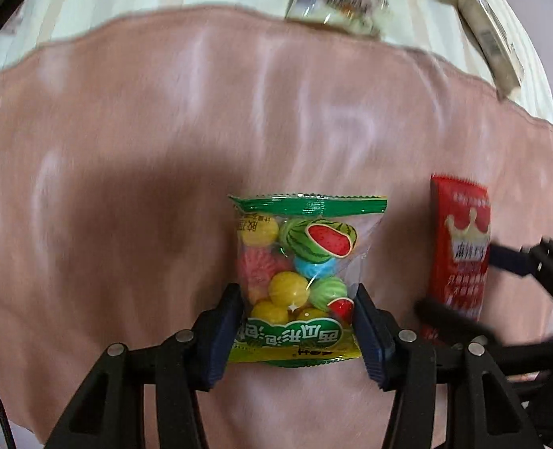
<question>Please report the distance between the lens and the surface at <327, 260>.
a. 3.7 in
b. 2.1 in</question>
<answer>a.</answer>
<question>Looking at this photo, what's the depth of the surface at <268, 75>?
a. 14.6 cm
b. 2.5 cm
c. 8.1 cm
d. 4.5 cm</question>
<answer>a.</answer>
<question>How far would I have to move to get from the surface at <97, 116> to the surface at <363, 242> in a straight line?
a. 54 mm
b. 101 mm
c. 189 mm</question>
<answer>c.</answer>
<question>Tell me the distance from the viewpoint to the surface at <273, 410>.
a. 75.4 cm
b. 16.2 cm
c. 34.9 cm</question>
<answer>b.</answer>
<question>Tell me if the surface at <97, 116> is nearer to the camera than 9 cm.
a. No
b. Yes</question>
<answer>a.</answer>
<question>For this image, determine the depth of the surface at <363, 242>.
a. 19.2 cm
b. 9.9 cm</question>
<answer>b.</answer>
